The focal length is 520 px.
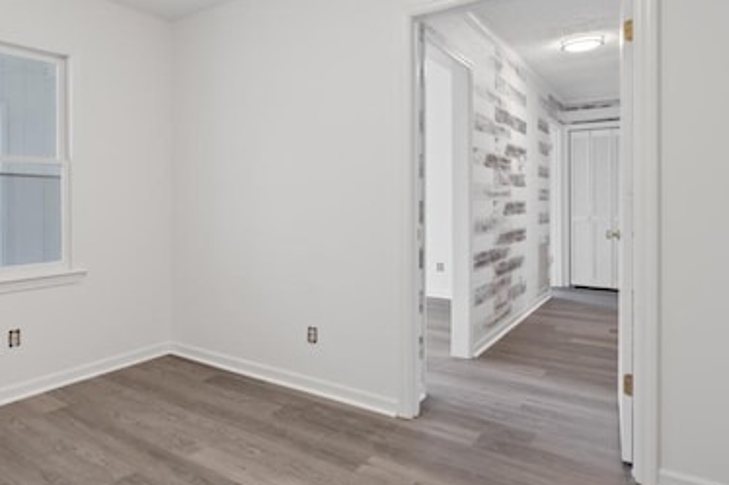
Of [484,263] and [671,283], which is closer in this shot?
[671,283]

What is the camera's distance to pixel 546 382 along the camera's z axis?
12.5ft

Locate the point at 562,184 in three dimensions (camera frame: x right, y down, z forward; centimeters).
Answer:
(272, -89, 810)

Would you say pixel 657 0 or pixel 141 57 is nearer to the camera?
pixel 657 0

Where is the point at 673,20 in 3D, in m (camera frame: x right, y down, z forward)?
(1.23, -0.92, 2.34)

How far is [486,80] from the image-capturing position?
4.53 metres

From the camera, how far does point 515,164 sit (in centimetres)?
552

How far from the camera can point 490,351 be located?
4527 millimetres

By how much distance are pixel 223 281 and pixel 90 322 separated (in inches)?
37.9

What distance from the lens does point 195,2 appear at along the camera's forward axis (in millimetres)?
3457

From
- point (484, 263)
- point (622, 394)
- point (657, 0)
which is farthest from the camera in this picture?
point (484, 263)

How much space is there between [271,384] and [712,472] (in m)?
2.20

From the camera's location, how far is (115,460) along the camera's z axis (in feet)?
7.65

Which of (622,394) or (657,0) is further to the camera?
(622,394)

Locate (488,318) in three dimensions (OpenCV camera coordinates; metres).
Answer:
(0.96, 0.60, 4.67)

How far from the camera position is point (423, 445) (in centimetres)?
277

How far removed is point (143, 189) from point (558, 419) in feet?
10.0

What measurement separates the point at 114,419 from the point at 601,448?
97.5 inches

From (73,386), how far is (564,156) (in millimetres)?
7117

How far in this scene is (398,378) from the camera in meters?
3.07

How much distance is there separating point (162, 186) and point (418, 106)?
6.89ft

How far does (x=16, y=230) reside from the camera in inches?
116

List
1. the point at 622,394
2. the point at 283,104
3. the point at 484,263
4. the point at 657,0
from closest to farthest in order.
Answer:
the point at 657,0, the point at 622,394, the point at 283,104, the point at 484,263
